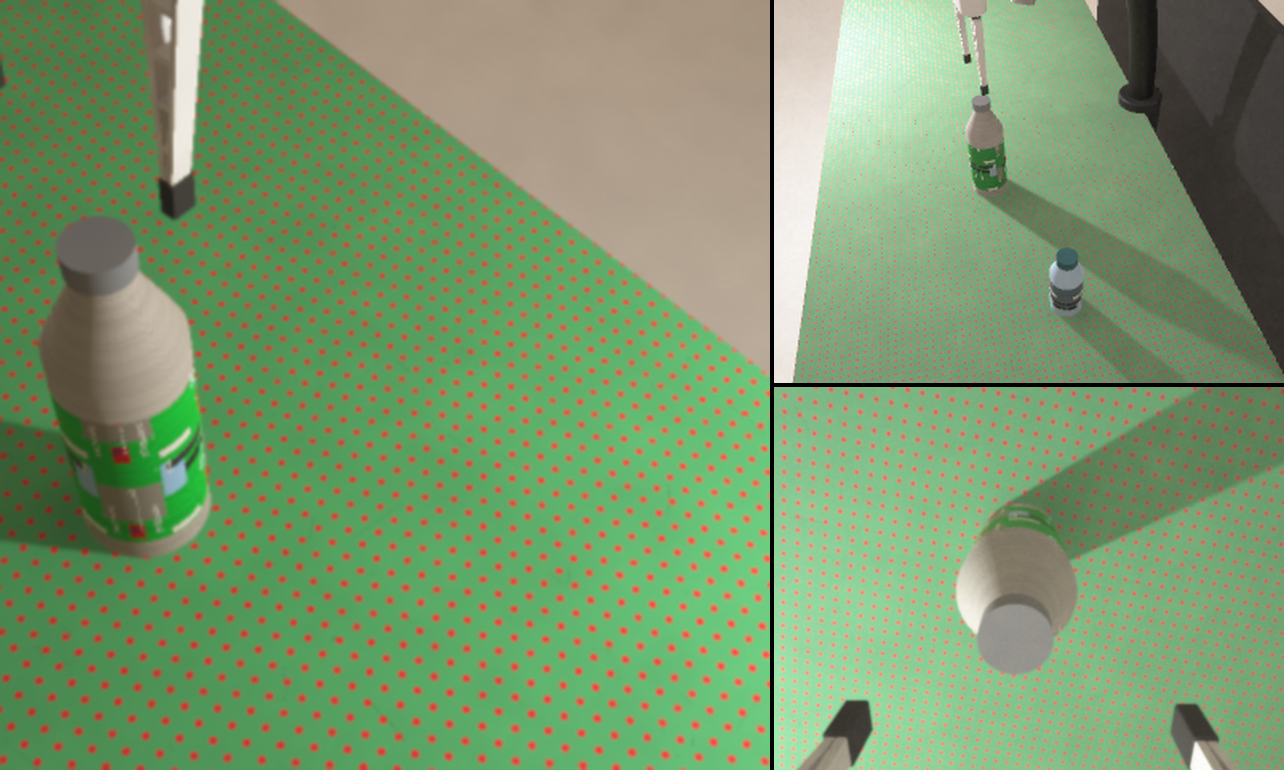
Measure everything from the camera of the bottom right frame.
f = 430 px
[request] Let me know the depth of the bottle located at x=1017, y=571. Use centimeters. Don't use digits.
[reply] nineteen centimetres
[request] Can you tell how far the surface at x=904, y=513 is from the camera, in centimeters? Don't use digits.
[reply] thirty-four centimetres
[request] What's the camera's distance to the surface at x=911, y=437, in centimeters? Don't use digits.
[reply] thirty-two centimetres
[request] Please report the distance between the lens and the surface at x=997, y=430. Use centimeters. Don't use digits.
[reply] thirty-two centimetres
[request] Which is closer to the camera if you compare the surface at x=1019, y=744 and the surface at x=1010, y=626?
[reply] the surface at x=1010, y=626
[request] Does the surface at x=931, y=641 sit beyond the 60 centimetres mark from the camera?
[reply] no
